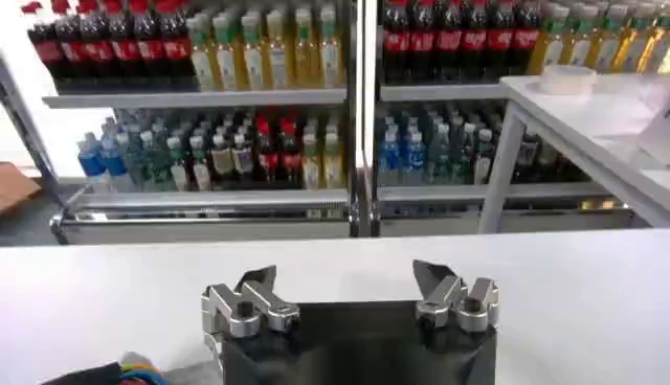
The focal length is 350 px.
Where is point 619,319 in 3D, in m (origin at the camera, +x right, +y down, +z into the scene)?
(0.212, 0.091, 0.259)

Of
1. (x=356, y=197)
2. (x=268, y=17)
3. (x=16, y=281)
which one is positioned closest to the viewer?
(x=16, y=281)

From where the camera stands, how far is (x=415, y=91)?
98.4cm

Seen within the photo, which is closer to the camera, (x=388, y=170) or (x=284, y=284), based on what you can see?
(x=284, y=284)

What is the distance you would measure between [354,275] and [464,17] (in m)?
0.905

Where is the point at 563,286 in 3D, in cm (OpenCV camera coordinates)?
(18.7, 7.3, 28.6)

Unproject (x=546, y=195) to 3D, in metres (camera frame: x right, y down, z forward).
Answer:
(0.682, -0.012, 1.128)

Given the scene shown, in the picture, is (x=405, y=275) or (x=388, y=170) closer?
(x=405, y=275)

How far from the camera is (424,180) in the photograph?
1151 millimetres

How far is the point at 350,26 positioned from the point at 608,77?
24.72 inches

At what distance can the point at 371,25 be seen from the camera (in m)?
0.791

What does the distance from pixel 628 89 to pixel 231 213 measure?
3.656 ft

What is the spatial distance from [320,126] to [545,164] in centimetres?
75.2

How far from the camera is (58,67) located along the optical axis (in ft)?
3.231

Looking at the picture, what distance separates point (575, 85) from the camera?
709mm

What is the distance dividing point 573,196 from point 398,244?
42.19 inches

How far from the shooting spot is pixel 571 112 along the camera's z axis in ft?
2.080

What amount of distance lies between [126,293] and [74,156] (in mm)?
2002

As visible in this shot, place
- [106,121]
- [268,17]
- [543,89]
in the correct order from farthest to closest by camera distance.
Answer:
[106,121] → [268,17] → [543,89]

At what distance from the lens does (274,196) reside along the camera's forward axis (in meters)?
1.150

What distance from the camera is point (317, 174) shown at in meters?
1.134

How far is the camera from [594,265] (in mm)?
306

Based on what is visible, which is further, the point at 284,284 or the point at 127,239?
the point at 127,239
